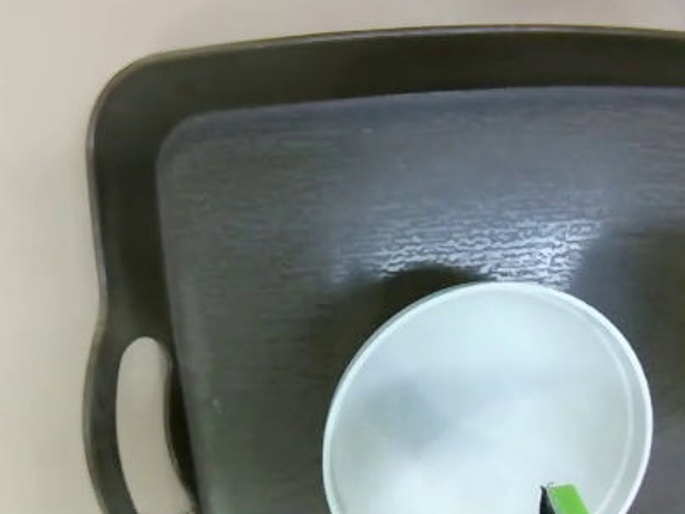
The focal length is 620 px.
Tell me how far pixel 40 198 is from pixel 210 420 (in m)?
0.12

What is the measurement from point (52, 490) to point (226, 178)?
0.15m

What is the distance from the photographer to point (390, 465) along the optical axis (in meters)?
0.23

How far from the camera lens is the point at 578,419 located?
239 millimetres

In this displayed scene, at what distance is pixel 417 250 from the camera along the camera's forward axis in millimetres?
250

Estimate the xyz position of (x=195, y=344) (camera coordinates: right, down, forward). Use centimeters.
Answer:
(-5.8, 3.4, 24.0)

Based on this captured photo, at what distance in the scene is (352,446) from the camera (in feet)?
0.75

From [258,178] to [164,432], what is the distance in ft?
0.36

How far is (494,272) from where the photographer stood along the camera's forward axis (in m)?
0.25

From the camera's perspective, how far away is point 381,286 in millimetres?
250

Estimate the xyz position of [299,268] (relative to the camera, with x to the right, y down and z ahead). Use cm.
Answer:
(-1.7, 0.5, 24.5)

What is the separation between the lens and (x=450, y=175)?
250 mm

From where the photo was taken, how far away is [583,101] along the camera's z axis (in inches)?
10.12

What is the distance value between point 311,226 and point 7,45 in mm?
152

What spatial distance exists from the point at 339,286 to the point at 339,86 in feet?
0.26

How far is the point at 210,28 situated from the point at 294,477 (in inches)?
7.46

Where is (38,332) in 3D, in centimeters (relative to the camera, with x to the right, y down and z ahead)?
(-12.5, 3.0, 23.2)

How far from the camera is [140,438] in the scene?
240mm
